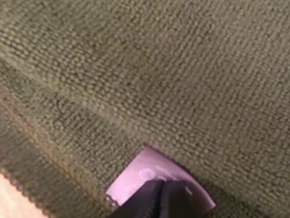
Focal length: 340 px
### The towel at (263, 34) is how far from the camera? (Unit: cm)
about 15.8 centimetres

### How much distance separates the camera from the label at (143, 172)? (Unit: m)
about 0.158 metres

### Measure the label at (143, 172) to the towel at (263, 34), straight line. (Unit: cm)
about 8.8 centimetres

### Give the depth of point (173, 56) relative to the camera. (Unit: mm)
about 159 millimetres

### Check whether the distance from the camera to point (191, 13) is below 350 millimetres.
yes

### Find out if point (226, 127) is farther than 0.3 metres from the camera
no

